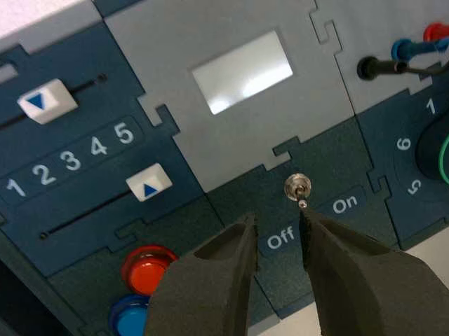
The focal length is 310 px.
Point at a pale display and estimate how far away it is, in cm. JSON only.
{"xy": [241, 69], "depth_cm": 15.9}
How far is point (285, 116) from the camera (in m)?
0.171
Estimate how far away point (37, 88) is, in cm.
14.2
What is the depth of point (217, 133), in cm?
16.6
